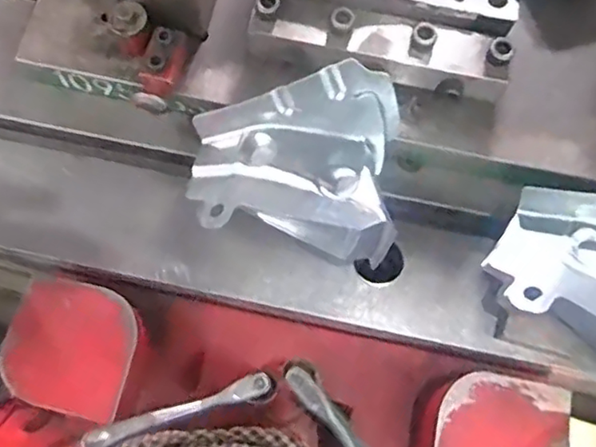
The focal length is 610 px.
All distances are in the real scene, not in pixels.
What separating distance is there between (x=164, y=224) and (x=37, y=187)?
13.0 centimetres

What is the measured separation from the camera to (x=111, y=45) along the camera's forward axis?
0.63 meters

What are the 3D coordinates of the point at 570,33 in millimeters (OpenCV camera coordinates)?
(279, -195, 638)

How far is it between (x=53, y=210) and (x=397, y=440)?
0.42m

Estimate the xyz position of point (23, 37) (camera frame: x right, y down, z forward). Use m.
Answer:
(-0.286, -0.194, 0.625)

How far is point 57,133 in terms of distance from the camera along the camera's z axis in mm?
651

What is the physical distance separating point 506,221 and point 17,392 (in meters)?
0.48

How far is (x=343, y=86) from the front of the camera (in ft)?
1.81

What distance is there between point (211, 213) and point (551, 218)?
31.9cm

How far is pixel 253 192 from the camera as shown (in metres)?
0.56

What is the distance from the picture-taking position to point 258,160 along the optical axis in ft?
1.91

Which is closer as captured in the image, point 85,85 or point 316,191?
point 316,191

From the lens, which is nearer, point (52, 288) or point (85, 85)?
point (52, 288)

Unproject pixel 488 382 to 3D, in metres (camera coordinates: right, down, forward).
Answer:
(0.175, 0.147, 0.570)

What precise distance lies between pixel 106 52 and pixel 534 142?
0.45m

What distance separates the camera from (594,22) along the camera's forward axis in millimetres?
635

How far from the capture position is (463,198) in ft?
2.04

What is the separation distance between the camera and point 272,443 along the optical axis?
51.6 centimetres

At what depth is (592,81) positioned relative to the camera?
0.63 m

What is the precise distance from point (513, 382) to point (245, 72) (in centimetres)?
40.3

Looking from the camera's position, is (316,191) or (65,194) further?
(65,194)
